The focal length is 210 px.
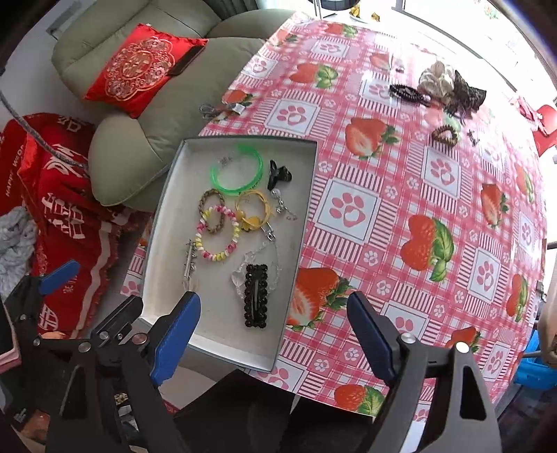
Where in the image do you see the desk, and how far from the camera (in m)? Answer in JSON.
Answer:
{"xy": [400, 195], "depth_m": 0.254}

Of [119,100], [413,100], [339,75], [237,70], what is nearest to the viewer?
[413,100]

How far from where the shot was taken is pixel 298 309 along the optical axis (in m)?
0.260

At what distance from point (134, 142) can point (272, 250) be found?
58.0 cm

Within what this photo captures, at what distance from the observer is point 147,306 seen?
0.280 metres

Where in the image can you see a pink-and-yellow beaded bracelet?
(217, 239)

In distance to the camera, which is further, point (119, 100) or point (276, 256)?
point (119, 100)

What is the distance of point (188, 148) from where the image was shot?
311mm

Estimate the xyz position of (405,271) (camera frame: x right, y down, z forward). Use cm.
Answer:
(17.2, 4.4, 23.7)

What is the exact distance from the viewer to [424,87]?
25.8 cm

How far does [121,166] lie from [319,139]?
1.836 feet

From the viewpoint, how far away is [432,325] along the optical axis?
0.215m

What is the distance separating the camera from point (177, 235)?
11.96 inches

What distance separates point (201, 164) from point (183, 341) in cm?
28.9

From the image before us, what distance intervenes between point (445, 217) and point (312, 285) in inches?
8.70

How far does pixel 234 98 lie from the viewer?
340 mm

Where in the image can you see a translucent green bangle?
[237,172]

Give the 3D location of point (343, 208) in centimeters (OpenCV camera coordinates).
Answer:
(9.2, -3.8, 26.7)

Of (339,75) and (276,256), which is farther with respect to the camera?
(339,75)

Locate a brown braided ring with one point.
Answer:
[202, 204]

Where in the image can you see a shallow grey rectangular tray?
[302,223]

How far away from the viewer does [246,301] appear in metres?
0.261

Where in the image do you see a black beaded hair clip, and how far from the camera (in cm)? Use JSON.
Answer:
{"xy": [256, 296], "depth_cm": 26.0}
